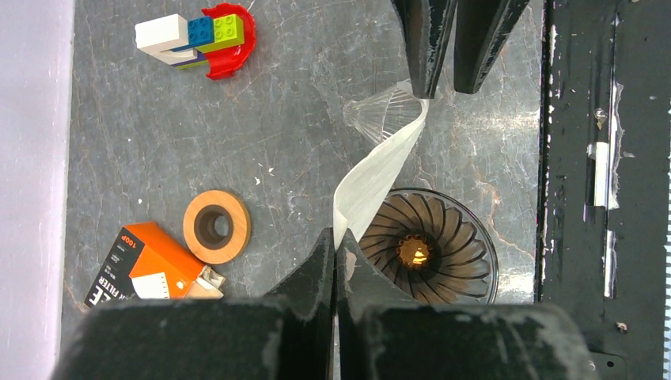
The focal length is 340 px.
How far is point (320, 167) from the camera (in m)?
0.45
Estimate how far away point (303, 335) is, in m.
0.04
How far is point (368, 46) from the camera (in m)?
0.44
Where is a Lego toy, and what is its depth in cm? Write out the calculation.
Position in the image: (185, 43)
Edges: (154, 56), (255, 33)
Size in pixels = √((255 - 154)² + (56 - 33)²) = 104 px
Actual size ≈ 14.1 cm
Distance = focal length · actual size / size in pixels = 340 · 14.1 / 104 = 46.1 cm
